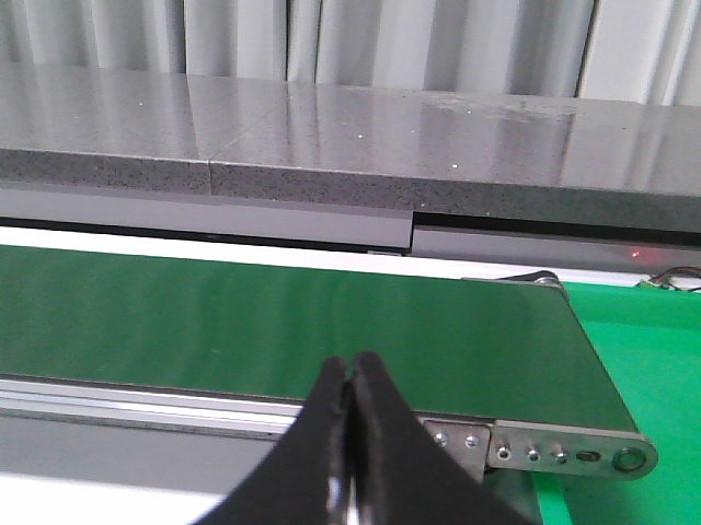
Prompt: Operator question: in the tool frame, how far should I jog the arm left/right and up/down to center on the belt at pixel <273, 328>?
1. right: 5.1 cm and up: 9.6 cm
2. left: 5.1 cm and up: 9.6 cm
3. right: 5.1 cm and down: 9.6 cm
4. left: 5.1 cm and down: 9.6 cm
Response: 4

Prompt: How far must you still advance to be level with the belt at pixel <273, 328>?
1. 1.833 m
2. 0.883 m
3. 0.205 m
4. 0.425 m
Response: 3

